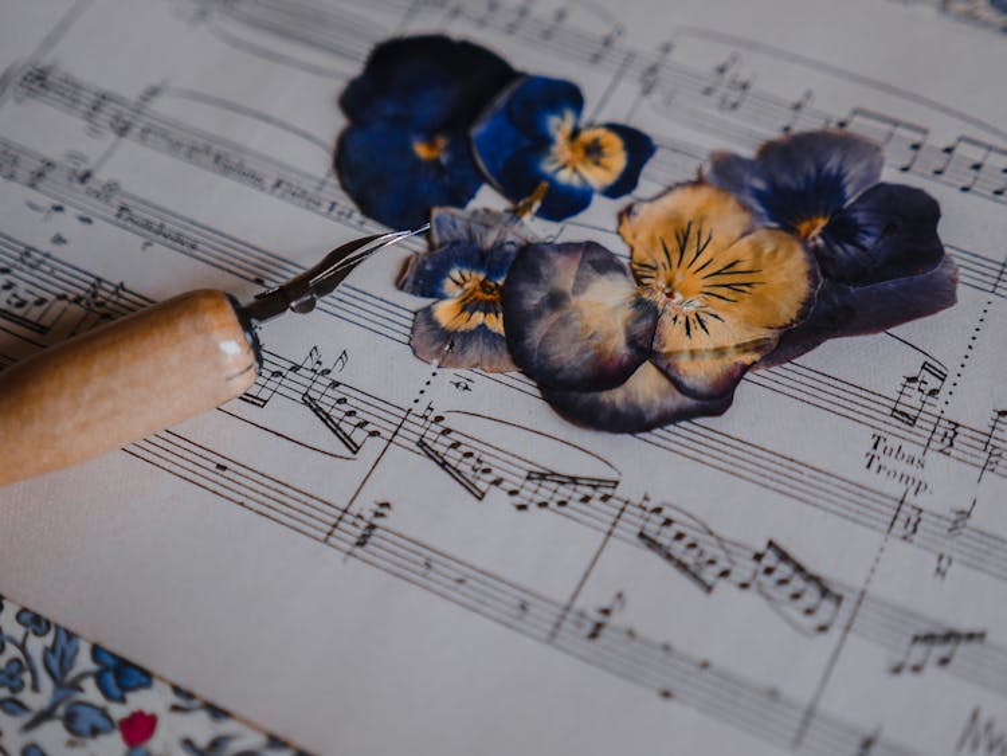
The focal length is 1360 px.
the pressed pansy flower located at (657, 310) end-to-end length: 1.8 inches
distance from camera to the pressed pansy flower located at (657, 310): 7.9 inches
